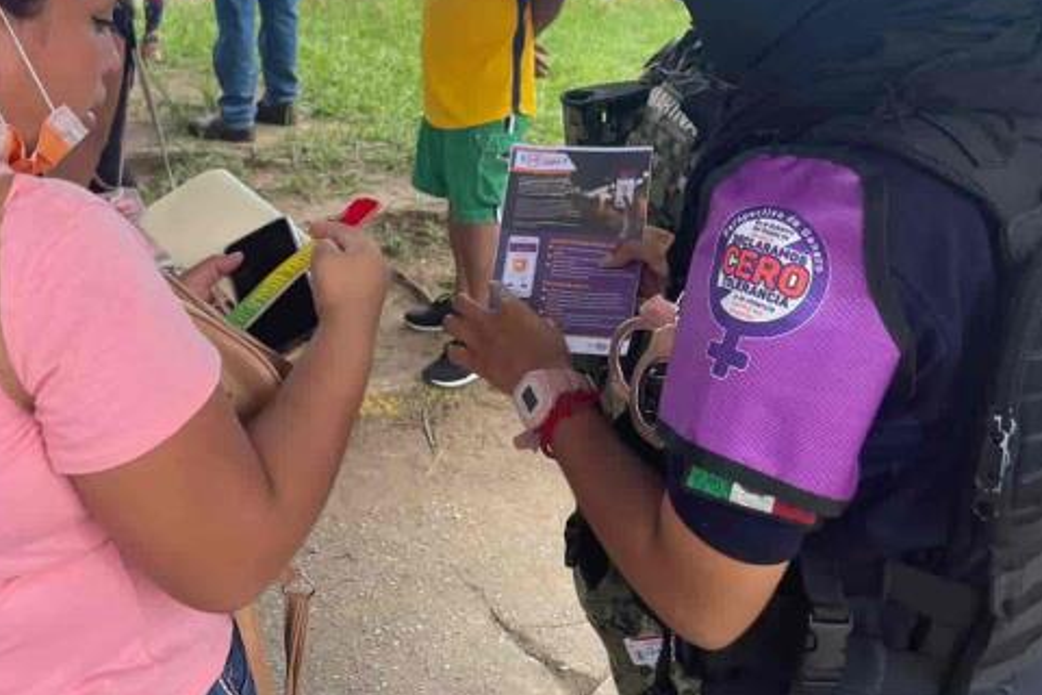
Query: Let me know the depth of the smartphone at (291, 300). No need to be exact. Answer in a sentence.
Result: The photo places the smartphone at (291, 300) at a depth of 143 cm.
Query: What depth does the camera see the beige handbag at (242, 389) at? No need to be exact. Answer in a sentence.
Result: The depth of the beige handbag at (242, 389) is 119 cm.
Query: How far does the surface at (170, 392) lie from the point of view of this shot? No need to be exact. Answer in a sentence.
Result: The distance between the camera and the surface at (170, 392) comes out to 104 cm.
Query: Find out if the surface at (967, 3) is farther than 240 cm from the camera
Result: nope
Query: How far does the white face mask at (51, 131) sit from the beige handbag at (242, 389)? No need to be exact. Answer in a sentence.
Result: From the beige handbag at (242, 389) to the white face mask at (51, 131) it is 23 cm.
Query: Measure the surface at (170, 392) to the smartphone at (291, 300), straight line. No need to be exact. Answer in a sentence.
Result: The real-world distance between the surface at (170, 392) and the smartphone at (291, 300) is approximately 40 cm.
